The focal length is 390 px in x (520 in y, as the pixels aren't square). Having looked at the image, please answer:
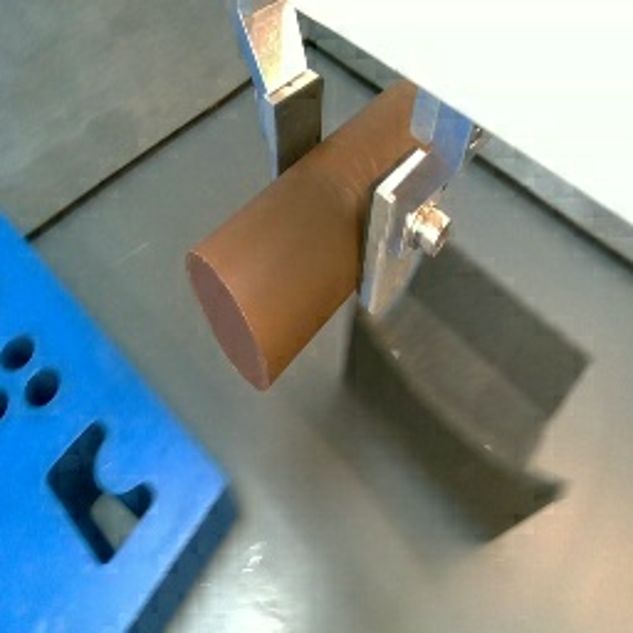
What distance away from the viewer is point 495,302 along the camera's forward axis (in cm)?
26.8

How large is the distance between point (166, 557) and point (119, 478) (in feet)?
0.131

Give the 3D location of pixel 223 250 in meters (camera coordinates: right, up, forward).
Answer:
(-0.026, 0.016, 0.118)

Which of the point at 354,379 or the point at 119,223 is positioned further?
the point at 119,223

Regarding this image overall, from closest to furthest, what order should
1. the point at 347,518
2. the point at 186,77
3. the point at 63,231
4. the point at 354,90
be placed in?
the point at 347,518, the point at 63,231, the point at 186,77, the point at 354,90

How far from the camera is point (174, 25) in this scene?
1.210 ft

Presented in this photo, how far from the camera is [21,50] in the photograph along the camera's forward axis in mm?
307

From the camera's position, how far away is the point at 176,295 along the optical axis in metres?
0.303

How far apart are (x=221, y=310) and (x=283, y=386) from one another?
151mm

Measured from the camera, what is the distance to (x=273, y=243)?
120 millimetres

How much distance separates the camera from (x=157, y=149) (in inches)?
14.85

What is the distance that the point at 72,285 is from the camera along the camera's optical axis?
1.002 ft

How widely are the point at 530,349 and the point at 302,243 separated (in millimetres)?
206

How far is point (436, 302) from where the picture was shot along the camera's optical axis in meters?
0.290

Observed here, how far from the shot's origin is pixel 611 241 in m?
0.321

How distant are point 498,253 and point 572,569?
0.184m

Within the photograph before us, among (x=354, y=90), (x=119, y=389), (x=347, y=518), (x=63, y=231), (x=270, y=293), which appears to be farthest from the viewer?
(x=354, y=90)

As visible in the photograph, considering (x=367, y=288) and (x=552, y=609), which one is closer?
(x=367, y=288)

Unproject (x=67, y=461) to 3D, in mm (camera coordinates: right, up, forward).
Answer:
(-127, -56, 202)

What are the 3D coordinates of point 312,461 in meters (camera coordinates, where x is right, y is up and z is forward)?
(0.002, -0.069, 0.250)

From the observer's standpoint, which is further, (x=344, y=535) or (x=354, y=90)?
(x=354, y=90)

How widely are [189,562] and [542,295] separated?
29.5cm

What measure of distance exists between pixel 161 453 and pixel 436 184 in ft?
0.536
